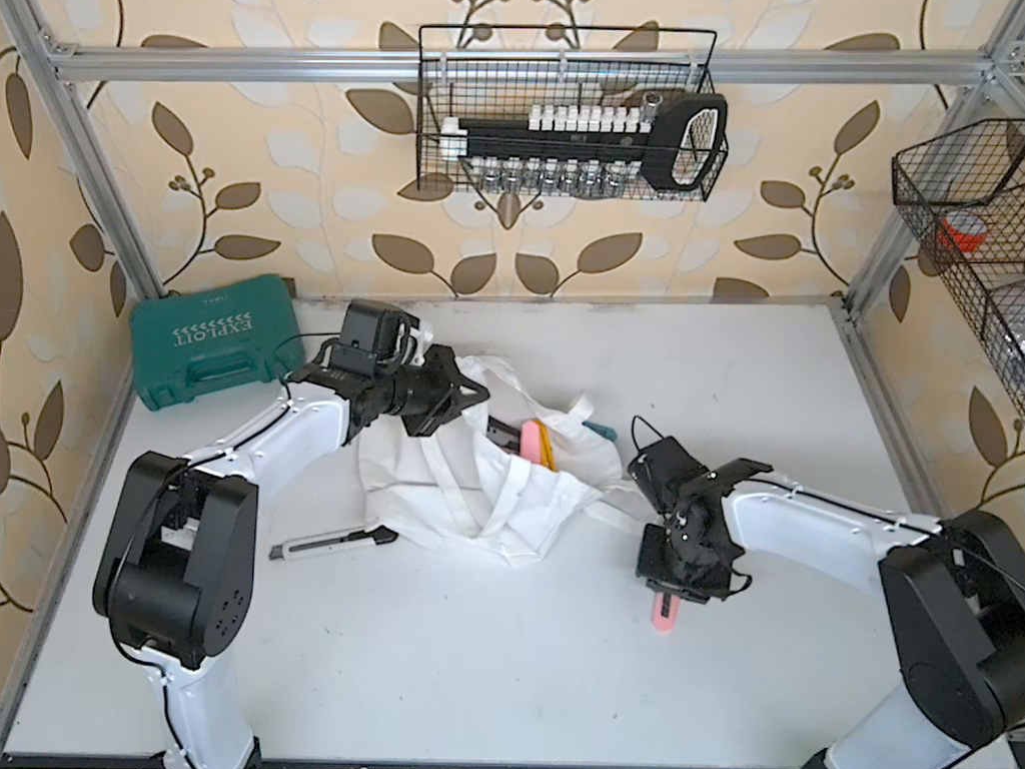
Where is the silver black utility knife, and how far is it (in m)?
(343, 537), 0.955 m
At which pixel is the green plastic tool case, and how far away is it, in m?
(243, 332), 1.122 m
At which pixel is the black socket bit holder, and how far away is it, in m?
(545, 151), 0.870 m
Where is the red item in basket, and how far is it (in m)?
(963, 229), 0.887 m
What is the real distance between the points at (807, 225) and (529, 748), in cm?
86.2
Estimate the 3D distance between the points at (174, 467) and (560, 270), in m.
0.830
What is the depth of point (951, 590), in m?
0.472
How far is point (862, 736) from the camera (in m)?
0.602
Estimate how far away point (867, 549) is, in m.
0.521
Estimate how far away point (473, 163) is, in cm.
87.2
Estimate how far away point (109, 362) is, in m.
1.092
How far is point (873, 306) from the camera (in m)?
1.237
